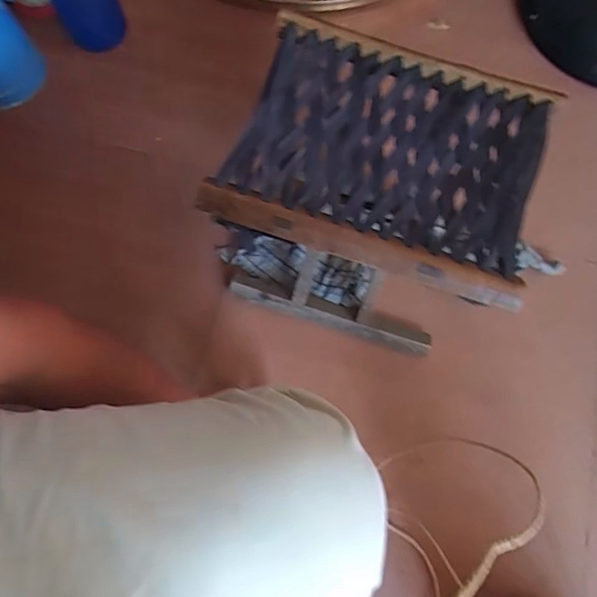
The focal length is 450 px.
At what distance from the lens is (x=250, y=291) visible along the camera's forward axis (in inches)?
27.64

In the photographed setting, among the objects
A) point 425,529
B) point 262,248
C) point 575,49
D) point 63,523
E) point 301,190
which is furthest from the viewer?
point 575,49

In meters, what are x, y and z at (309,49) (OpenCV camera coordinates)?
(0.012, -0.267, 0.484)

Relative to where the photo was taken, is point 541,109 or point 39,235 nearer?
point 541,109

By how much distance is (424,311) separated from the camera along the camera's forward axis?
69.9 cm

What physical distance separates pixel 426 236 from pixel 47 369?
34.1 cm

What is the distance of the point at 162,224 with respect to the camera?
2.422ft

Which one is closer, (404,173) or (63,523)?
(63,523)

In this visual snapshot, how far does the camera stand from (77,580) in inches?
8.40

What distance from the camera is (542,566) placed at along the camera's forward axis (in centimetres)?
63.8

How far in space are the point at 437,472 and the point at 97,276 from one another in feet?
2.040

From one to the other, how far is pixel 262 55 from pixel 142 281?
0.441m

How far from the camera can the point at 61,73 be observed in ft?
2.650

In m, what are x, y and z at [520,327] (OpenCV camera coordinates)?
(0.326, 0.042, 0.671)

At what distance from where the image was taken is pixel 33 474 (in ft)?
0.761

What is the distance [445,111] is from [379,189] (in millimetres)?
120

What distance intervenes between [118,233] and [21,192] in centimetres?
18.0

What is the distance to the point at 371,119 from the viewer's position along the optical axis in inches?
18.64

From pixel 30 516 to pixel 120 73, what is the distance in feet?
2.672

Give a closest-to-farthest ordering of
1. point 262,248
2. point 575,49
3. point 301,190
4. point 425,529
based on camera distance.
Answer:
point 301,190
point 425,529
point 262,248
point 575,49

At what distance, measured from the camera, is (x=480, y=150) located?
0.473 meters

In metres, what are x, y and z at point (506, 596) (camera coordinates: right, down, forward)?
(0.280, 0.402, 0.619)
